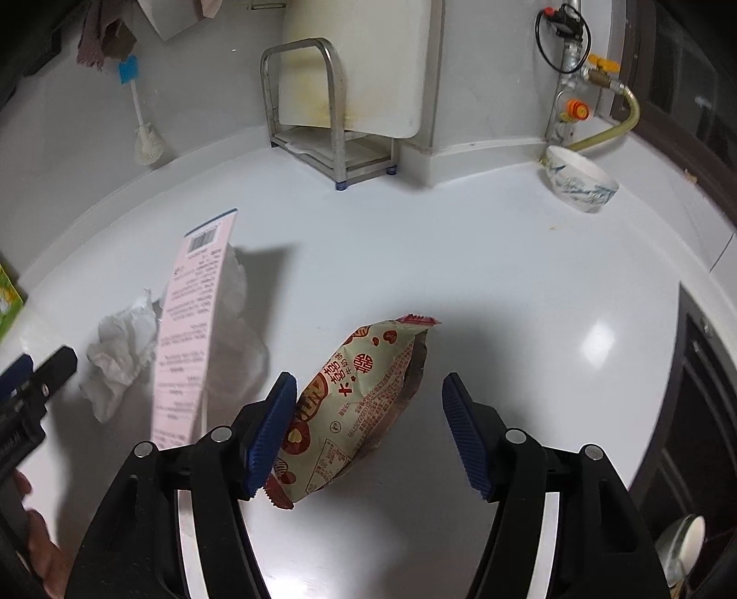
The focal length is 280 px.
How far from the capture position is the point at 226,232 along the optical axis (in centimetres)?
14.1

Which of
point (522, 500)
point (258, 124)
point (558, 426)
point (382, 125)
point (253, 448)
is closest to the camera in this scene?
point (522, 500)

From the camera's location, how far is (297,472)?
95 mm

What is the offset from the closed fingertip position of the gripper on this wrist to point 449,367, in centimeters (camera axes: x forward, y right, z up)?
(3.5, 4.6, 0.5)

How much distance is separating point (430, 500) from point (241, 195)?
339 millimetres

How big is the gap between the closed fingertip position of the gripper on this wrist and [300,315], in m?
0.082

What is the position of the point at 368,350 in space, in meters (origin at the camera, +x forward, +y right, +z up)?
(0.120, -0.001, -0.015)

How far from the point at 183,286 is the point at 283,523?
0.461 ft

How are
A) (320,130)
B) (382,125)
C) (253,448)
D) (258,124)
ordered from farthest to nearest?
(258,124), (320,130), (382,125), (253,448)

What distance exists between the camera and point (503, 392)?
0.503 ft

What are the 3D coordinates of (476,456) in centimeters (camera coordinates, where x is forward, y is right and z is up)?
(7.3, 3.2, -4.2)

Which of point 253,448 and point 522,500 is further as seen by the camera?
point 253,448

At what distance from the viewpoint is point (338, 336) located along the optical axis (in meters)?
0.176

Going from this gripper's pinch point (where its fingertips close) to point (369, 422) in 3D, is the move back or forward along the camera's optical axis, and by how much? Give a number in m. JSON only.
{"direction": "back", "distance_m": 0.019}

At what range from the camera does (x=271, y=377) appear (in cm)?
15.8

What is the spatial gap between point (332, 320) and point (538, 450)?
0.144m

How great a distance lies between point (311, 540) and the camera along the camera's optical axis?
0.105 meters

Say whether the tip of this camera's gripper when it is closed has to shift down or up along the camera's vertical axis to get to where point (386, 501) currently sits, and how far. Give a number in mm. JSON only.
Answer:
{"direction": "down", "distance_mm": 56}

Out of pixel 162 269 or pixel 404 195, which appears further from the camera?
pixel 404 195

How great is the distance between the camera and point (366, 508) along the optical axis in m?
0.116

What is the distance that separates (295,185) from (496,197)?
0.234 meters

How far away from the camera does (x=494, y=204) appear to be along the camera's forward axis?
0.279m

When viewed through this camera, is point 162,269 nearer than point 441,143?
Yes

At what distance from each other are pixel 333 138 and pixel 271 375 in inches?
8.74

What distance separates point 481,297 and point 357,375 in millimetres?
125

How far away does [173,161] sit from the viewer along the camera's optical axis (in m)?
0.304

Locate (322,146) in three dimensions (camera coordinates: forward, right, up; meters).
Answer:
(0.298, -0.058, 0.203)
